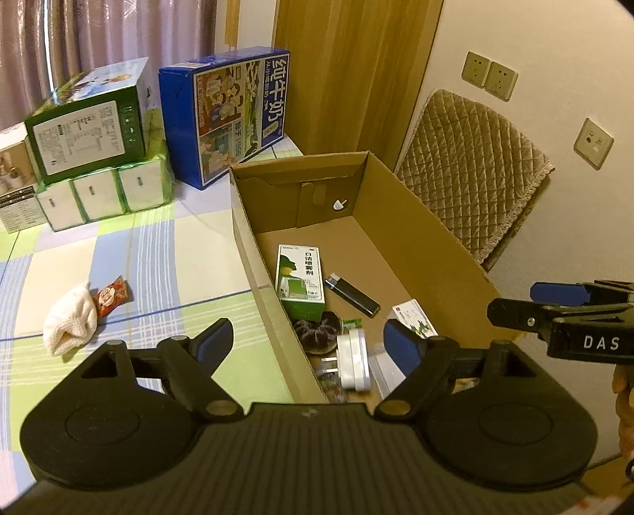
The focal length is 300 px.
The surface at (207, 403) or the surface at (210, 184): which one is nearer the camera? surface at (207, 403)
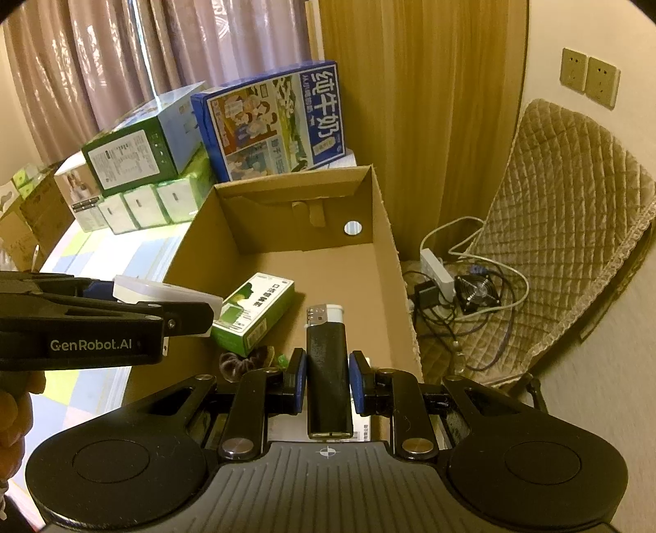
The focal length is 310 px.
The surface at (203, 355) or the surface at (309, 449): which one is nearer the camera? surface at (309, 449)
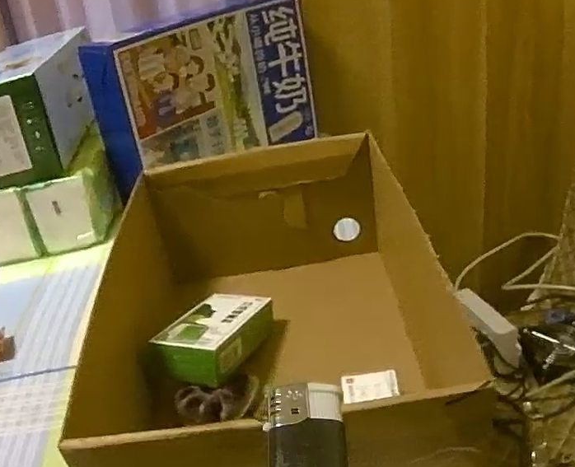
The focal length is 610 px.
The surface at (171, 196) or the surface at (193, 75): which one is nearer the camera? surface at (171, 196)
